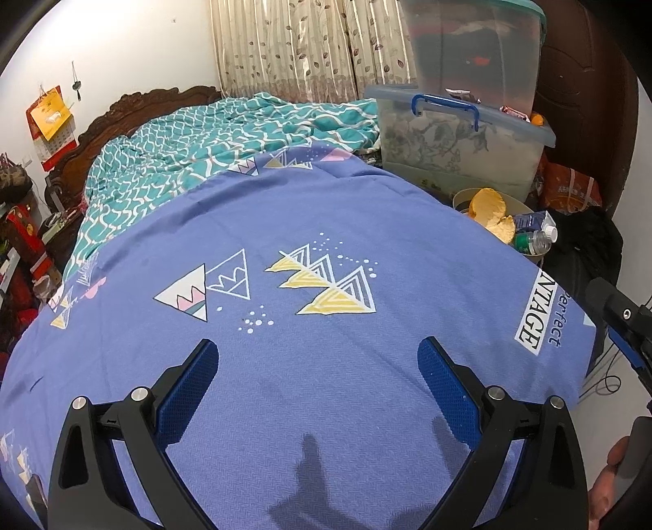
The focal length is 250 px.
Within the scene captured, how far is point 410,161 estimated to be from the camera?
21.50 inches

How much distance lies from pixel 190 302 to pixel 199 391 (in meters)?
0.225

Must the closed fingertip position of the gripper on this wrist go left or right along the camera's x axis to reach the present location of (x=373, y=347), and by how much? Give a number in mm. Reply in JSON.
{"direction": "right", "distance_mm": 48}

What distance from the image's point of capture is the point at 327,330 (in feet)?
0.765

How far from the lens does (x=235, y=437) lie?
0.544 feet

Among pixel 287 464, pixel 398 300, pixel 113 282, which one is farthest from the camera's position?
pixel 113 282

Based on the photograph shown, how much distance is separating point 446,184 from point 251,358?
54.4 centimetres

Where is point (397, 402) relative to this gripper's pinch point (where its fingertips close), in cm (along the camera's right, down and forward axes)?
(6.2, 6.8, 4.4)

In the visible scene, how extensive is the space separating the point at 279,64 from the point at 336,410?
1851mm

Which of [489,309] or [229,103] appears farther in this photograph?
[229,103]

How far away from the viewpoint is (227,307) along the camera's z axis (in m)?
0.268

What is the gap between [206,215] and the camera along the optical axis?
0.436 meters

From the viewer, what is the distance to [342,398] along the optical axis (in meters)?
0.185

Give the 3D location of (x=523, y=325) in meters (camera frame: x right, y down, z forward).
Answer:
(0.219, 0.056, 0.198)

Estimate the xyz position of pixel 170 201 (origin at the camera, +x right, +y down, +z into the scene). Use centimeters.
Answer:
(-34.2, -16.6, 48.8)

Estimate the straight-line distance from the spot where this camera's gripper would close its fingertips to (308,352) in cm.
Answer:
9.6

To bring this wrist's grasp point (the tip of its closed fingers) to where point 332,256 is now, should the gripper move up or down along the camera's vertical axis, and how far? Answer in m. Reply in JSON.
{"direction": "up", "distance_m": 0.056}

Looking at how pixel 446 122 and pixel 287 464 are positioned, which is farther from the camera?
pixel 446 122

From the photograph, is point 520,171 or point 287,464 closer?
point 287,464

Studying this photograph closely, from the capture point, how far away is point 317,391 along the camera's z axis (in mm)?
191

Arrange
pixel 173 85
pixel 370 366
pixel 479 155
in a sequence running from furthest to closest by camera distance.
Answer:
pixel 173 85 → pixel 479 155 → pixel 370 366

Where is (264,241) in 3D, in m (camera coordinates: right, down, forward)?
(-0.078, -0.046, 0.348)

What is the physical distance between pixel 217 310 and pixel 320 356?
0.131 meters

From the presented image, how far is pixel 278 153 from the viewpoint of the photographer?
538 mm

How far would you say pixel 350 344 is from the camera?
0.219m

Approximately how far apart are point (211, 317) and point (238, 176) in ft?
1.238

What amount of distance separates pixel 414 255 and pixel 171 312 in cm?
30.9
